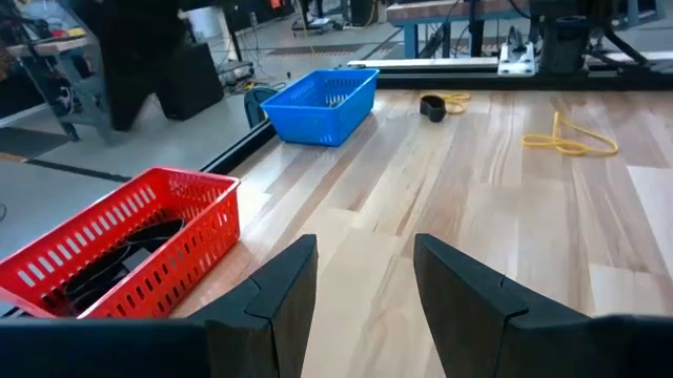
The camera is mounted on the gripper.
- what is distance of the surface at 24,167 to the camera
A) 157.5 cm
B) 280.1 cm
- B
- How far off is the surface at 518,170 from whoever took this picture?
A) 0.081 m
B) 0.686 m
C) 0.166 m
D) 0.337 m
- D
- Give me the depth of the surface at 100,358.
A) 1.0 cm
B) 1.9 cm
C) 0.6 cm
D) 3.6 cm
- D
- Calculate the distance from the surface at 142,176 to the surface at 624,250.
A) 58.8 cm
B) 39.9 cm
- B
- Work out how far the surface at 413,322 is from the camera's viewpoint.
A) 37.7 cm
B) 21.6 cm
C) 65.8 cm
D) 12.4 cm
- B
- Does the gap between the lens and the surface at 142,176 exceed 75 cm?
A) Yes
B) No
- B
